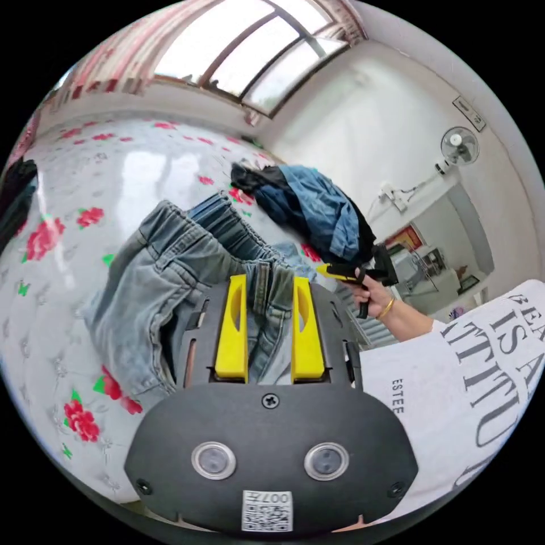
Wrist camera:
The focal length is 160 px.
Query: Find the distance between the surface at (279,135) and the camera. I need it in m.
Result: 2.246 metres
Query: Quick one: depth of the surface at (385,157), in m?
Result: 1.535 metres
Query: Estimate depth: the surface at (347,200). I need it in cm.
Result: 99.7 centimetres
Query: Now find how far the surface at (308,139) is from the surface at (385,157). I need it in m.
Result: 1.287 metres
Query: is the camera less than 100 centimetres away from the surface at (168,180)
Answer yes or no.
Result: yes
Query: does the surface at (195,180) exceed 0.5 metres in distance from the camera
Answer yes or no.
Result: yes
